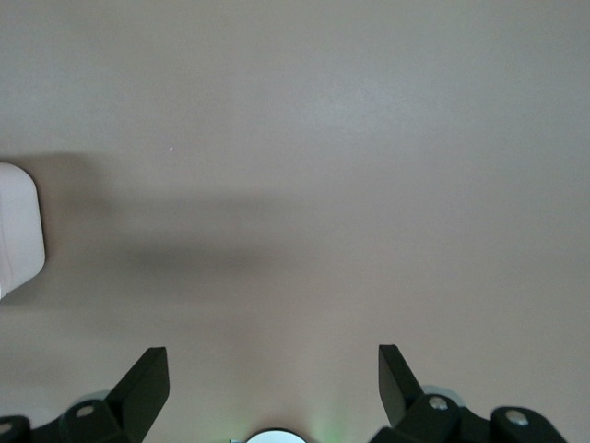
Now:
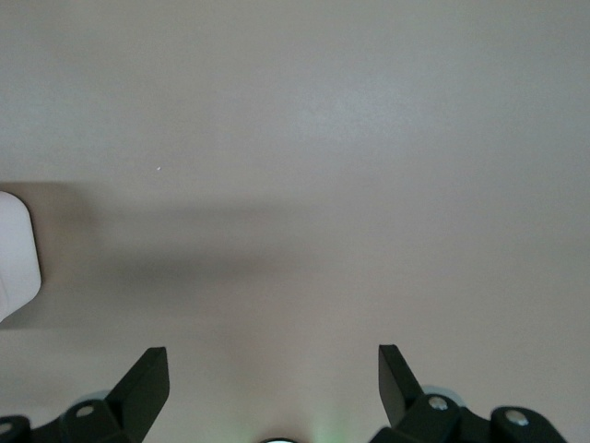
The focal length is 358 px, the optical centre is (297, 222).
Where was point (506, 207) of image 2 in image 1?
[520, 207]
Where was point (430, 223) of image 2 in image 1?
[442, 220]
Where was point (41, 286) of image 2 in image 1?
[44, 263]
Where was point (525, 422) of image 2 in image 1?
on the gripper
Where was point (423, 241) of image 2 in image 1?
[435, 237]
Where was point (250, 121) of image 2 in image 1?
[267, 106]
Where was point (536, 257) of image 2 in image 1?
[546, 259]
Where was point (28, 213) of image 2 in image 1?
[35, 188]
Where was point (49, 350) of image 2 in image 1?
[49, 328]
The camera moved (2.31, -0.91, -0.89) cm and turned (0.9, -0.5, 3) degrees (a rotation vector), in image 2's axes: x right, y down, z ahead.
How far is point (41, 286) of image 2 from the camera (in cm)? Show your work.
Match in image 1: (44, 263)
Lens distortion: small
Without the rotation = (44, 263) rotated by (-0.9, 0.5, -3) degrees = (51, 282)
Shift in x = 51 − 41 = 10 px
Pixels from centre = 51 − 297 = -246 px
Depth = (focal length × move right − pixels from centre × move ahead) ÷ shift = (358 × 2.31 − (-246) × (-0.89)) ÷ 10 = (826.98 − 218.94) ÷ 10 = 608.04 ÷ 10 = 60.8 cm
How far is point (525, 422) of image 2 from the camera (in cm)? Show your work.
Match in image 1: it moves with the camera, so can't triangulate
Estimated depth ≈ 9.2 cm
